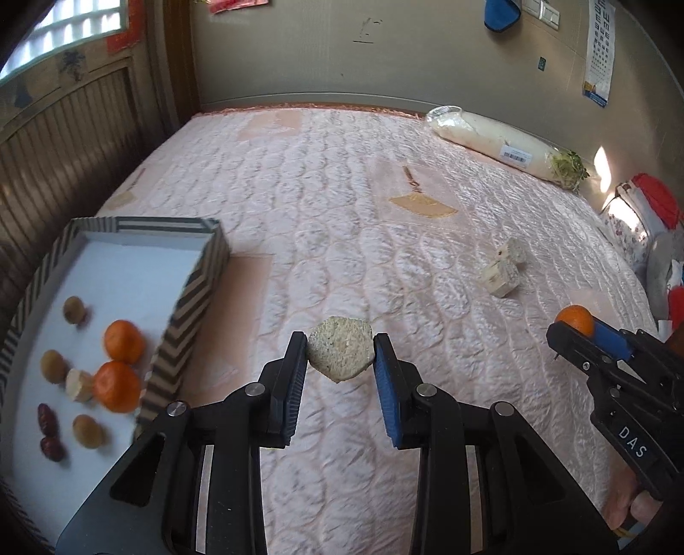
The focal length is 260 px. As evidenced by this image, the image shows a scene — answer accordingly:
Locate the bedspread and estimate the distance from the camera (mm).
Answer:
(343,192), 263 mm

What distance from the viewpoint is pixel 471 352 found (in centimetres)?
16.2

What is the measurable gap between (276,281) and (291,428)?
0.128 meters

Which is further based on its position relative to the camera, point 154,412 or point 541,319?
point 541,319

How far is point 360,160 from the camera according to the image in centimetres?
31.2

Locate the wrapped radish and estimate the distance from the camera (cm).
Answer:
(504, 141), 32.6 cm

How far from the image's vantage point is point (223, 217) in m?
0.231

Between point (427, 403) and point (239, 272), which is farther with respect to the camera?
point (239, 272)

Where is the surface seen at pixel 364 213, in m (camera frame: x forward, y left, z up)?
(0.244, -0.025, 0.062)

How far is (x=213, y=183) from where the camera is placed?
26.9 centimetres

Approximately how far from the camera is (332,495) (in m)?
0.105

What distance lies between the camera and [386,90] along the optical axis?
580 mm

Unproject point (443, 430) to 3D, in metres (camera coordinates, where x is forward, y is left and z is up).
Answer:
(0.060, -0.029, -0.042)

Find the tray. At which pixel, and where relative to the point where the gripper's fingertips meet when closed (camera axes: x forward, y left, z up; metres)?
(187, 294), offset (0.010, 0.090, 0.025)

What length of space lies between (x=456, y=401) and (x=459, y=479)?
3.0 cm

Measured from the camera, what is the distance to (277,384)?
81mm

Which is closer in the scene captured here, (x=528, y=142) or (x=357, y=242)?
(x=357, y=242)

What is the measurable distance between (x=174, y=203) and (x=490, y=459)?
33.0 cm

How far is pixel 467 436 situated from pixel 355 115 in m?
0.510

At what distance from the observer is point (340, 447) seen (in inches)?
4.85
